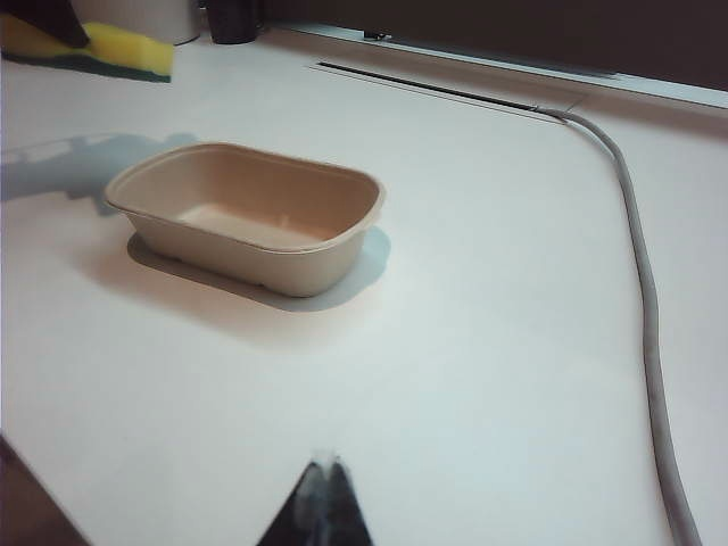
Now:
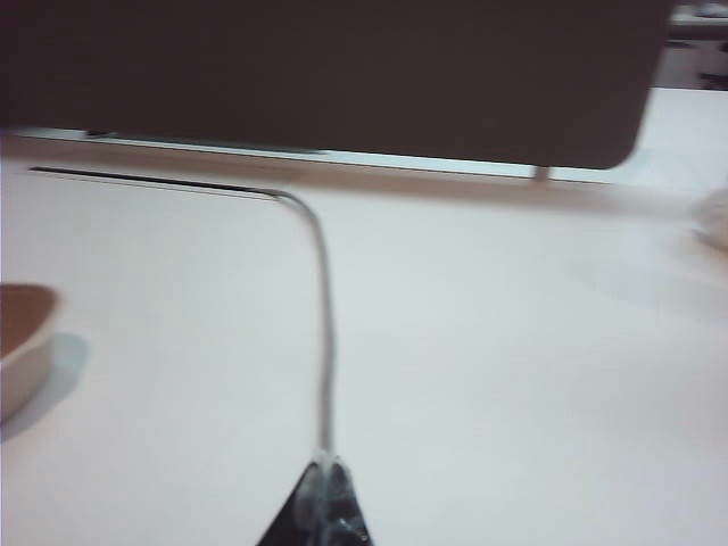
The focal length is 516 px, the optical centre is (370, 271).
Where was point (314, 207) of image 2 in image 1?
[609, 136]
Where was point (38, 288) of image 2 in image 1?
[362, 175]
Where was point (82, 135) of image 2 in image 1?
[362, 37]
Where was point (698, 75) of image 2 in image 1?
out of view
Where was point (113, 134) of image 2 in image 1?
[389, 38]
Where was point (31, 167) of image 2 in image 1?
[318, 62]
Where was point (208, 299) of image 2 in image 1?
[500, 218]
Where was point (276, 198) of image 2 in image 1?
[563, 121]
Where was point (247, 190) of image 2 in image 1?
[530, 109]
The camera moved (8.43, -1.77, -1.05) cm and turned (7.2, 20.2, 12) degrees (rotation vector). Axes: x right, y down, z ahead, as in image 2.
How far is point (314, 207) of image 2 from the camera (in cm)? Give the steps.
Same point in image 1: (609, 136)
Lens distortion: small
Corrected for the turn = (609, 136) rotated by (-7.2, -20.2, -12) degrees = (387, 188)
Parallax in x = 387 − 314 = 73 px
Pixels from centre = 387 − 370 = 17 px
Depth = (focal length × move right − pixels from centre × move ahead) ÷ parallax = (516 × 8.43 − 17 × (-1.05)) ÷ 73 = (4349.88 − (-17.85)) ÷ 73 = 4367.73 ÷ 73 = 59.8 cm
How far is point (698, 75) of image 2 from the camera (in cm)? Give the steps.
Same point in image 1: out of view, so can't triangulate
Depth by eye ≈ 298.2 cm
